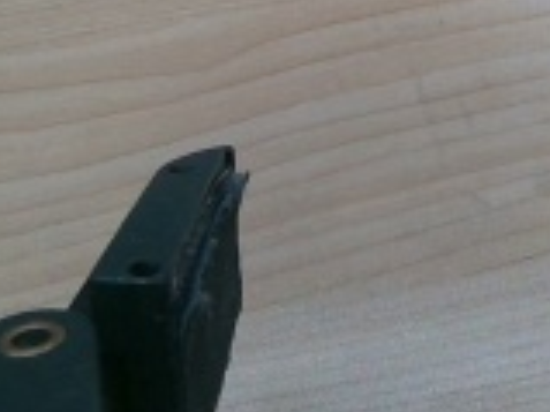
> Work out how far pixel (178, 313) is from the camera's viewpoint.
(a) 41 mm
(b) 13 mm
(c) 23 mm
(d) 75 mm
d
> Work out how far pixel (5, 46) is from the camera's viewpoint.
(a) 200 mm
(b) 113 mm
a
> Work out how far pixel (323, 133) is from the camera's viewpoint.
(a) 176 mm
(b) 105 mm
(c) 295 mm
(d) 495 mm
a
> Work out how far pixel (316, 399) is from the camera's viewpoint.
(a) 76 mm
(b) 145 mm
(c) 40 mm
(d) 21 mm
b
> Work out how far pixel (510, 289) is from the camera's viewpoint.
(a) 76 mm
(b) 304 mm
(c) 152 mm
c
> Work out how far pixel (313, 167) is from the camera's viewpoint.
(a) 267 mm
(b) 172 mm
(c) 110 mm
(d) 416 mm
b
